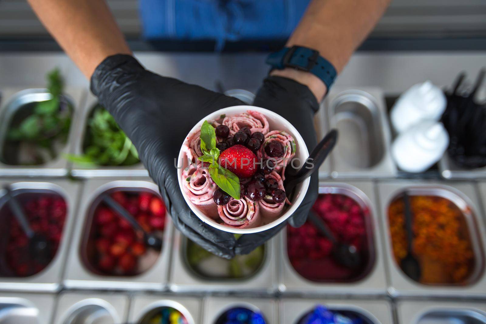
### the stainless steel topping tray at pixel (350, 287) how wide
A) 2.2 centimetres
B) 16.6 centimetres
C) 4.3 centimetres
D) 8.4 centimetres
B

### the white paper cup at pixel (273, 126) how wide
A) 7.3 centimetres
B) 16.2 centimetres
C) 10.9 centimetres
C

